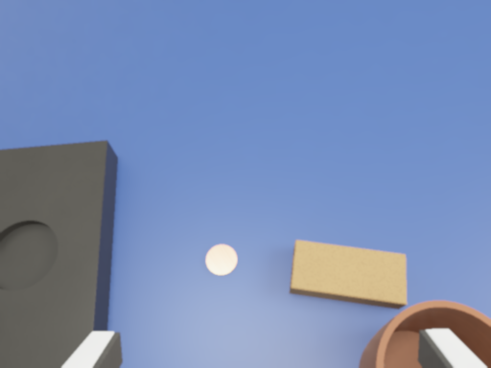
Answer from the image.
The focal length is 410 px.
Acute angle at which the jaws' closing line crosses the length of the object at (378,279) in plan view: 9 deg
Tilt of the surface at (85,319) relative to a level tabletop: 0 deg
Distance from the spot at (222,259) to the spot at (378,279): 0.121m
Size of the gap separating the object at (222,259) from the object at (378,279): 0.044m
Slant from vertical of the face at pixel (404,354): 90 deg
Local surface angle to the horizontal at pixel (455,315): 88 deg
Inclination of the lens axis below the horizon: 64 deg
